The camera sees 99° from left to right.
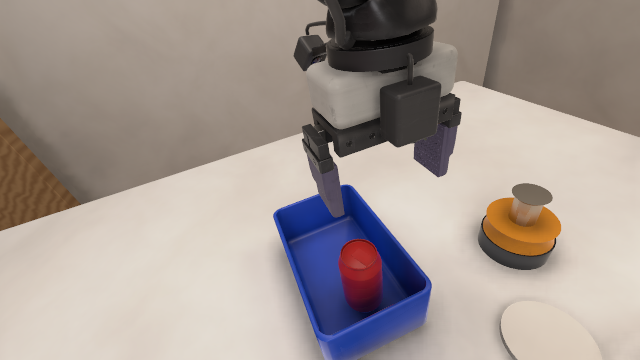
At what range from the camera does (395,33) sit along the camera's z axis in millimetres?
150

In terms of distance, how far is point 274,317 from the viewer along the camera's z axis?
1.269 feet

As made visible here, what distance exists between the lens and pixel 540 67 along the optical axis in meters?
1.918

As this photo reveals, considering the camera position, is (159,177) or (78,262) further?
(159,177)

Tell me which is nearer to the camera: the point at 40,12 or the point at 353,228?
the point at 353,228

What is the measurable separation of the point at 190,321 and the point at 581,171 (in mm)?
717

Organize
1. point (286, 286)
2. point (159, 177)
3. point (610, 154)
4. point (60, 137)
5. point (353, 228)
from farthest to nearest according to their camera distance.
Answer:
point (159, 177), point (60, 137), point (610, 154), point (353, 228), point (286, 286)

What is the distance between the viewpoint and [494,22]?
6.640 ft

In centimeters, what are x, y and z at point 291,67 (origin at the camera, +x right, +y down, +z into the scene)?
(-17.3, -68.2, 167.5)

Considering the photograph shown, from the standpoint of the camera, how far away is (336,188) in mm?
216

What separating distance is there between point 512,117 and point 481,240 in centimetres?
44.6

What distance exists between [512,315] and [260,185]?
1.653ft

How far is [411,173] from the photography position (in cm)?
58.7

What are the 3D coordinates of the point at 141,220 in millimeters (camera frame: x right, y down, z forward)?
(-393, 89, 609)

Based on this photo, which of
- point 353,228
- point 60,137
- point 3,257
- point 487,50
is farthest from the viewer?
point 487,50

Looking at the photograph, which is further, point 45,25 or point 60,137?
point 60,137

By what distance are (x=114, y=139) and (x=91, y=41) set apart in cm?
49.5

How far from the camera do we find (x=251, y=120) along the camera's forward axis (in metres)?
1.759

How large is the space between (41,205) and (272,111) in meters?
1.266

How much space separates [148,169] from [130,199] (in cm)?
116.8

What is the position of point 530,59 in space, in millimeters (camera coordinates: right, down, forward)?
(1494, -855, 1961)

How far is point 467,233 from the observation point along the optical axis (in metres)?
0.445

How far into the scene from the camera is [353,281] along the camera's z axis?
0.316 m
